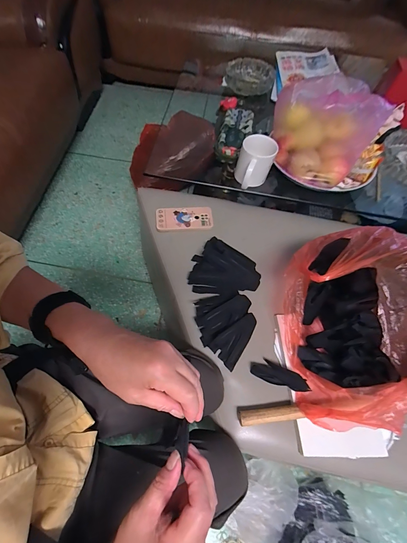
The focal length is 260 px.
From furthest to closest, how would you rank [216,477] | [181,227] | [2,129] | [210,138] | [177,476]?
[210,138], [2,129], [181,227], [216,477], [177,476]

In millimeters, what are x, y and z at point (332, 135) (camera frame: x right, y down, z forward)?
(329, -347, 805)

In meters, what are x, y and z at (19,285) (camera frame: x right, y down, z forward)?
(-0.218, 0.019, 0.279)

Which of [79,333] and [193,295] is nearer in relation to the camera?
[79,333]

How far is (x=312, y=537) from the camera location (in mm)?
599

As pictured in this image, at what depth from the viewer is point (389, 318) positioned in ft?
1.652

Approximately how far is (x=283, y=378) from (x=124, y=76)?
65.14 inches

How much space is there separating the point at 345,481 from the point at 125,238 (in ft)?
3.596

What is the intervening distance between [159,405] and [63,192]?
1188 millimetres

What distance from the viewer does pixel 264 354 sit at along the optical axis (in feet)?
1.902

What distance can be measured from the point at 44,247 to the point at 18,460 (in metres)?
0.991

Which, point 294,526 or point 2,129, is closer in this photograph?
point 294,526

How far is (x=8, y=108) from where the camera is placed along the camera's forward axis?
83.5cm

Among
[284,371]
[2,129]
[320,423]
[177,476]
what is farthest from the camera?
[2,129]

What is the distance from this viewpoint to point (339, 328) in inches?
20.33

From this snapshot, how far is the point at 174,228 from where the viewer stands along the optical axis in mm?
706

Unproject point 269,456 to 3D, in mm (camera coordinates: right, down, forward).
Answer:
(126, 373, 495)

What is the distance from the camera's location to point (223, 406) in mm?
516

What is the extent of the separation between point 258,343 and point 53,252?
88.2cm

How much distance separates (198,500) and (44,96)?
1.227m

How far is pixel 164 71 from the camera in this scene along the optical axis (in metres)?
1.500

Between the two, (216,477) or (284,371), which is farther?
(284,371)

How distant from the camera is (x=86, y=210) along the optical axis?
1.139 m
